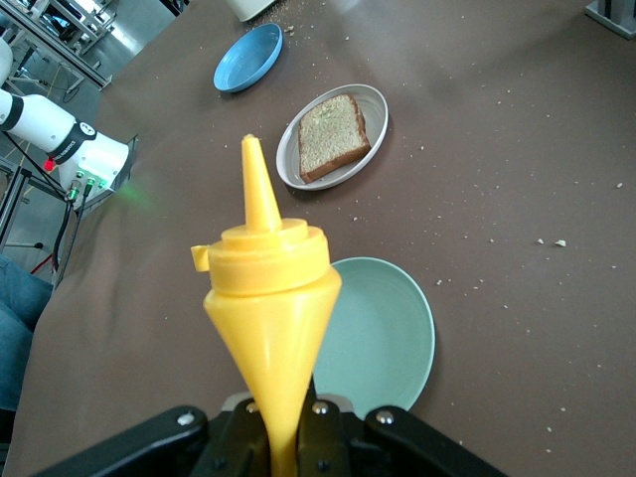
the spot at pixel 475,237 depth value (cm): 42.1
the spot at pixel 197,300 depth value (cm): 62.3
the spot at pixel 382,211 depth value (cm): 50.5
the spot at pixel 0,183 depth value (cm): 171.6
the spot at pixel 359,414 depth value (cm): 39.4
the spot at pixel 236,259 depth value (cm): 11.4
